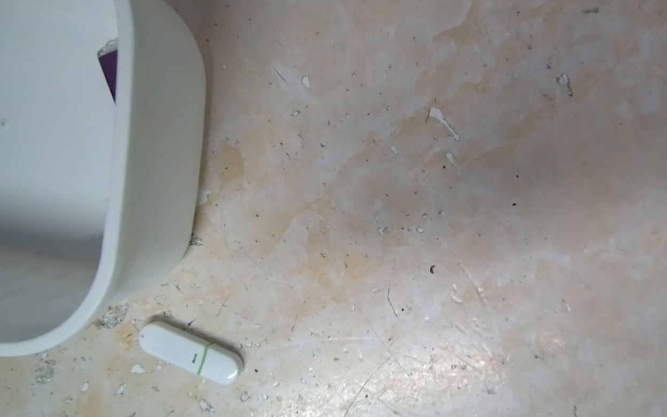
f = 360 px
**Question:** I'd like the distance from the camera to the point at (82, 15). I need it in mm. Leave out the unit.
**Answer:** 221

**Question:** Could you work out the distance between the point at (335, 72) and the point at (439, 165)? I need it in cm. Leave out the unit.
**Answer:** 7.0

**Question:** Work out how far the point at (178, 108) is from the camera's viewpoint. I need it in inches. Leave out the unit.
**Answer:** 7.0

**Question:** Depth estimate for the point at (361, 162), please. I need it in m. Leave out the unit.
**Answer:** 0.193

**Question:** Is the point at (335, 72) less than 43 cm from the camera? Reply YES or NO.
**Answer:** YES.

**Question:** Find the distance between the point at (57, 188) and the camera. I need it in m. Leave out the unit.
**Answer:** 0.228

